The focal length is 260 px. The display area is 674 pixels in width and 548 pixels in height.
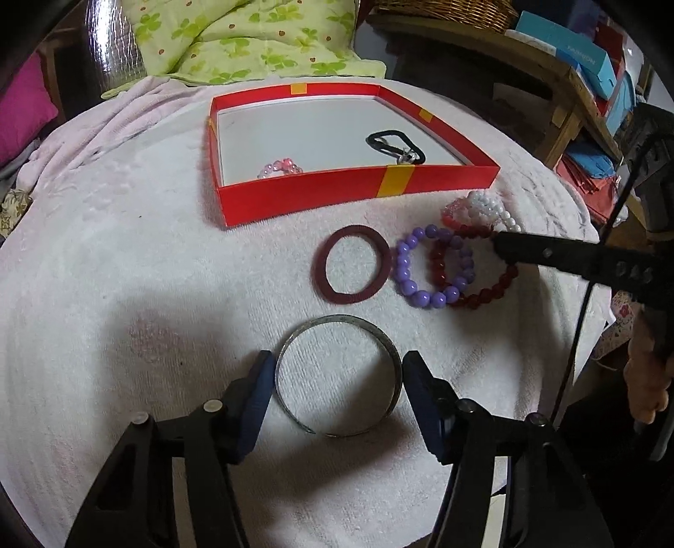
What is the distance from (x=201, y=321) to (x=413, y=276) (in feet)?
0.416

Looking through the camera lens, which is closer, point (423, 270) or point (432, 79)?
point (423, 270)

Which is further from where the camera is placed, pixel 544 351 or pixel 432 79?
pixel 432 79

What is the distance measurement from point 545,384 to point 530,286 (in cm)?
7.8

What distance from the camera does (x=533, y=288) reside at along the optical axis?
163mm

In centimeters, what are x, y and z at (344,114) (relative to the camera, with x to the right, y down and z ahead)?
(1.0, -22.6, 28.0)

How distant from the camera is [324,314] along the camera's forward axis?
5.38 inches

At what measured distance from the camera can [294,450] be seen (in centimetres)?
10.1

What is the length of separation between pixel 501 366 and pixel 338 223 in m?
0.142

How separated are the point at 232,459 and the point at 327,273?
0.364 feet

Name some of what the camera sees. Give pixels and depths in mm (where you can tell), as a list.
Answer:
- black hair tie [394, 145]
- purple bead bracelet [426, 269]
- pale pink towel [126, 252]: 145 mm
- small pink bracelet [282, 168]
- silver bangle [337, 379]
- maroon hair band [351, 264]

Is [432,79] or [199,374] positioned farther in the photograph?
[432,79]

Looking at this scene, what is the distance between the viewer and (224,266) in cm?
14.7

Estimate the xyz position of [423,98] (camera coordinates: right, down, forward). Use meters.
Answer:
(0.202, -0.442, 0.452)

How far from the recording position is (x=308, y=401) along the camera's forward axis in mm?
113

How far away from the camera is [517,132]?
0.572 m

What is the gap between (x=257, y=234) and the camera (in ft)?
0.530

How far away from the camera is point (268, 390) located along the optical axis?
10.3 centimetres
